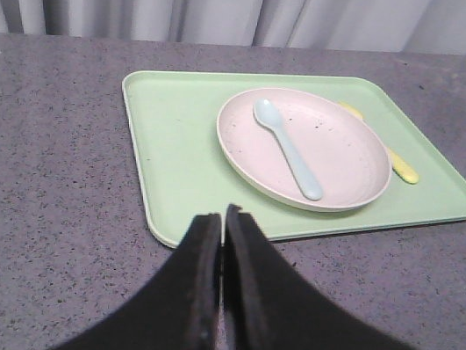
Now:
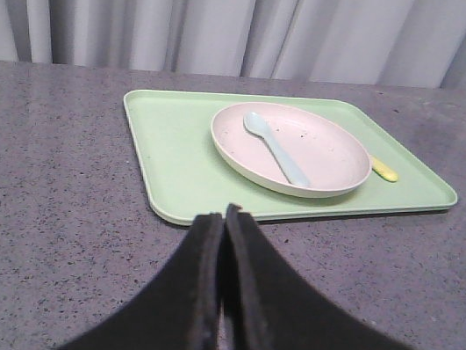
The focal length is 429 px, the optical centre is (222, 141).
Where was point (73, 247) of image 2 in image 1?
[63, 280]
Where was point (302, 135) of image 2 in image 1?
[317, 126]
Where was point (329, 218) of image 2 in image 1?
[341, 233]
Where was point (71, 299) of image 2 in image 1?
hidden
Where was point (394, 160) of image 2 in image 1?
[415, 154]
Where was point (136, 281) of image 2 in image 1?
hidden
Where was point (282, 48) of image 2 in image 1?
[299, 14]
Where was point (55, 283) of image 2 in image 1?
[43, 328]
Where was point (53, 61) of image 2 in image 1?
[47, 31]
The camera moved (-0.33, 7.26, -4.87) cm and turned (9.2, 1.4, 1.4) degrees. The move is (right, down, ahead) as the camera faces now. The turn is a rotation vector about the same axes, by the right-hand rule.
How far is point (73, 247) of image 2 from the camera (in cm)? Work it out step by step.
In image 1: (63, 280)
Lens distortion: small
With the camera's turn undone = (63, 280) rotated by (-9.2, -1.4, -1.4) degrees = (44, 367)
Parallax in y = 367 - 247 = 120 px
Pixels from centre = 367 - 141 = 226 px
Depth = (focal length * move down - pixels from centre * move ahead) / parallax = (429 * 7.26 - 226 * (-4.87)) / 120 = (3114.54 - (-1100.62)) / 120 = 4215.16 / 120 = 35.1 cm
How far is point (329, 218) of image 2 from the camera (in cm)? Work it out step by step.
In image 1: (341, 233)
Lens distortion: small
With the camera's turn undone = (341, 233) rotated by (-9.2, -1.4, -1.4) degrees = (338, 304)
Parallax in y = 304 - 218 = 86 px
Pixels from centre = 304 - 141 = 163 px
Depth = (focal length * move down - pixels from centre * move ahead) / parallax = (429 * 7.26 - 163 * (-4.87)) / 86 = (3114.54 - (-793.81)) / 86 = 3908.35 / 86 = 45.4 cm
